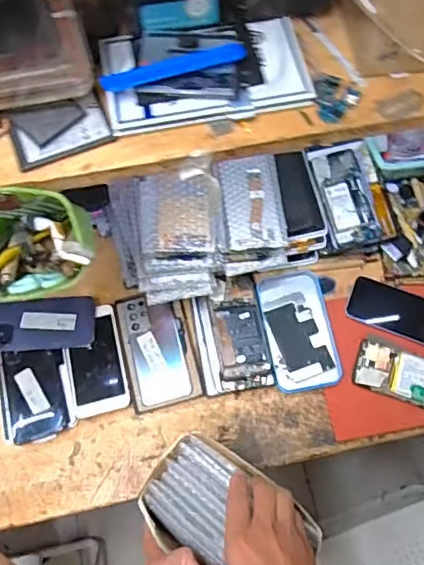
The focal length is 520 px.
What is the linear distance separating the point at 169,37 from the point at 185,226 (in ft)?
0.968

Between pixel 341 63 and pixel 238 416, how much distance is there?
48.0 centimetres

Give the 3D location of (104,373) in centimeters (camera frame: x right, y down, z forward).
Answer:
(-15.5, 13.2, 76.3)

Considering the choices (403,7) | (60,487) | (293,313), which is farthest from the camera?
(293,313)

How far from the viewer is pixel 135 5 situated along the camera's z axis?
43.0 cm

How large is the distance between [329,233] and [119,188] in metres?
0.330

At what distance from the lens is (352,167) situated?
0.817 m

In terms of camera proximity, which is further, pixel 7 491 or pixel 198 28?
pixel 7 491

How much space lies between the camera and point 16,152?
1.403 ft

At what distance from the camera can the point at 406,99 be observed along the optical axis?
1.446ft

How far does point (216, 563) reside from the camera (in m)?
0.527

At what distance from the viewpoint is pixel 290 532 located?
0.472 metres

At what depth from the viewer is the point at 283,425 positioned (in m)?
0.736

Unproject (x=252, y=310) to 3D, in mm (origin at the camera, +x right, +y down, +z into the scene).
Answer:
(61, 42, 782)

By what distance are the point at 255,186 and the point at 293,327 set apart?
218 mm

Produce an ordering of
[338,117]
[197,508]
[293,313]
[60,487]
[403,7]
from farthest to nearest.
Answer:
[293,313]
[60,487]
[197,508]
[338,117]
[403,7]

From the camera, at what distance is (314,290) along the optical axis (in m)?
0.800

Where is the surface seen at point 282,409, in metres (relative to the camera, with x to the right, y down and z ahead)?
(0.102, 0.183, 0.745)

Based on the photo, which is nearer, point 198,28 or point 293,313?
point 198,28

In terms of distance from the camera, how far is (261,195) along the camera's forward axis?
72.3 cm

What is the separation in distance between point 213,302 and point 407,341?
0.965 feet

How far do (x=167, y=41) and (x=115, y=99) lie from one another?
64 mm

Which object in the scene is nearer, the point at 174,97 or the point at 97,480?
the point at 174,97
